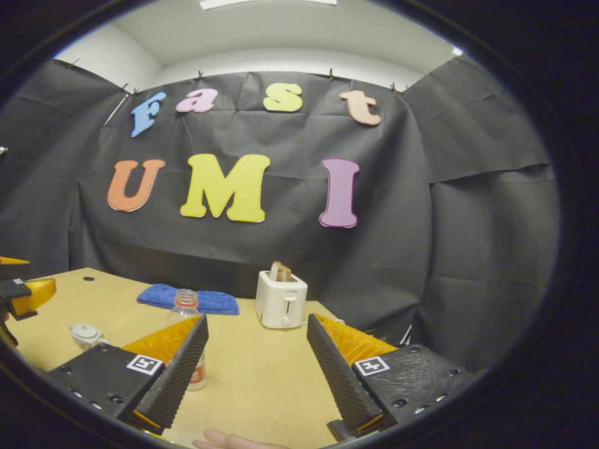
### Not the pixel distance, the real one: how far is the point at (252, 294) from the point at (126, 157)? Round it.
1.09 m.

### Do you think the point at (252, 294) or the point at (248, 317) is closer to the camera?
The point at (248, 317).

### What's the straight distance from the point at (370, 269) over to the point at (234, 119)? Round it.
0.99 m.

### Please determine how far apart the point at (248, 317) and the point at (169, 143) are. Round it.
0.99 m.

